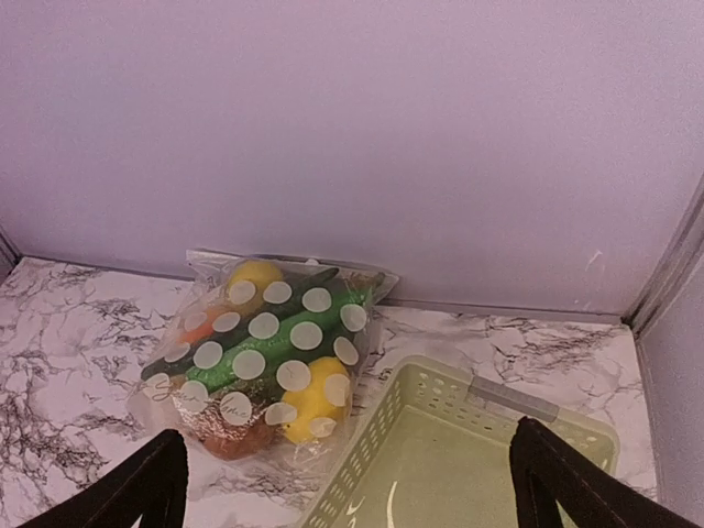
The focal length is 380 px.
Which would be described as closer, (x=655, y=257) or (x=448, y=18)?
(x=448, y=18)

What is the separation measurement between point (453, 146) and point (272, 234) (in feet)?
0.773

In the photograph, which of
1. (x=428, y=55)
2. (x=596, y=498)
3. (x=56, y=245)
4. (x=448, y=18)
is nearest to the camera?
(x=596, y=498)

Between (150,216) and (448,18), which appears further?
(150,216)

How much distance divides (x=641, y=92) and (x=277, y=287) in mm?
398

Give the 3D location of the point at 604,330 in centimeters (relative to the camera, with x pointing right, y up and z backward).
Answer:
(32.5, -8.6, -39.1)

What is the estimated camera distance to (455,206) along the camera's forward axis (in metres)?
0.369

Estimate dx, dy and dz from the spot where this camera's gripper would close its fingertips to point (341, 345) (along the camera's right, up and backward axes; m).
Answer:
(-0.003, -0.027, -0.255)

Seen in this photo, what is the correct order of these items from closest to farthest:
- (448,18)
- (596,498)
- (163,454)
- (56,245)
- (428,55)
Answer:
(596,498), (163,454), (448,18), (428,55), (56,245)

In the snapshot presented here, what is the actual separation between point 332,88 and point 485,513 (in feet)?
1.332

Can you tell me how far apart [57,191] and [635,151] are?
2.502ft

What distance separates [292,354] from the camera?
1.080ft

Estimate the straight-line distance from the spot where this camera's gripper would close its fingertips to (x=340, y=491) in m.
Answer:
0.223

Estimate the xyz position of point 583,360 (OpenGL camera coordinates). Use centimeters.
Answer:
(27.8, -11.4, -36.9)

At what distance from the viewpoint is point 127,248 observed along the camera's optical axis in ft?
1.758

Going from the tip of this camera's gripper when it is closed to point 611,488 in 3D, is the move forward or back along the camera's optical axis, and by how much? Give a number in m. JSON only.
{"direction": "back", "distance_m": 0.038}

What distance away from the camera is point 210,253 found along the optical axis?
1.624ft

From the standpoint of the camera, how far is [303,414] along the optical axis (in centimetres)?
30.9

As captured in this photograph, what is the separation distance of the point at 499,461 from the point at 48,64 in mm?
675

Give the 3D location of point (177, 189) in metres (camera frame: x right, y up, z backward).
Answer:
(-0.204, 0.088, -0.433)

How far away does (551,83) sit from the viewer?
25.9 cm

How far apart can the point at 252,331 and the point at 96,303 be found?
34.9cm

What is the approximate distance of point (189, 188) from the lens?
427mm

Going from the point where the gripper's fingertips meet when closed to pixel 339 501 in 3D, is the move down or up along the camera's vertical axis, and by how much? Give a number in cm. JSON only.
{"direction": "down", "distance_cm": 15.1}

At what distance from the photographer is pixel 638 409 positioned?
12.25 inches

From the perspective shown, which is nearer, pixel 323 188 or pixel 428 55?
pixel 428 55

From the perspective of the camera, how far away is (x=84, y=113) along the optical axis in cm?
37.5
